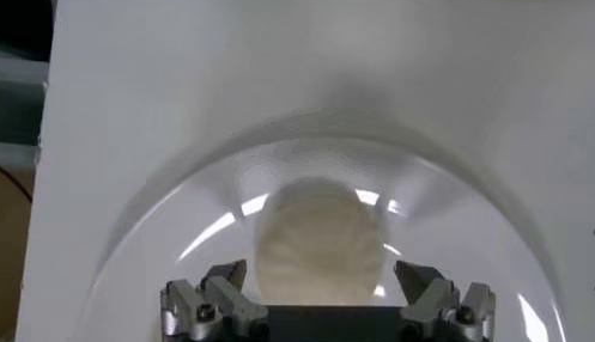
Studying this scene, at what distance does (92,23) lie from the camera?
0.270m

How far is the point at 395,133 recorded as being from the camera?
0.871ft

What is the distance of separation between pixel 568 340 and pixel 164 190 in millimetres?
294

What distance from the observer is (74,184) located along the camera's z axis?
0.268 m

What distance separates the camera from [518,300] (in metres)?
0.257

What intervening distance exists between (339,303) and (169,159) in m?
0.150

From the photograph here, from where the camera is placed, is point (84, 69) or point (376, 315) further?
point (84, 69)

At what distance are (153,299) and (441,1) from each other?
0.915 feet

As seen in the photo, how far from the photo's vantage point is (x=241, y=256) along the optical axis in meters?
0.261

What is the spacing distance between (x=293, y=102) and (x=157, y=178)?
106 mm

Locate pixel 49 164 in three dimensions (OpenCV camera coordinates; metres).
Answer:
(-0.169, -0.004, 0.269)

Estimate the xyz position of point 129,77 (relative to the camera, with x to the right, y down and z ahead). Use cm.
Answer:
(-11.4, -6.4, 26.9)

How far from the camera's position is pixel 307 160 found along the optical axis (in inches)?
9.89

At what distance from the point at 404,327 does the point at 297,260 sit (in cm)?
12.2

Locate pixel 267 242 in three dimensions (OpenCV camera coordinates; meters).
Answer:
(-0.020, 0.048, 0.261)

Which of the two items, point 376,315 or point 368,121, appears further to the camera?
point 368,121

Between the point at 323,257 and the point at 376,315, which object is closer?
the point at 376,315

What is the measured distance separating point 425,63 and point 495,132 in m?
0.067

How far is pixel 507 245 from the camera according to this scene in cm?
25.4

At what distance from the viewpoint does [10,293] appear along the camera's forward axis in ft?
3.250

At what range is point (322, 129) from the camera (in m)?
0.266
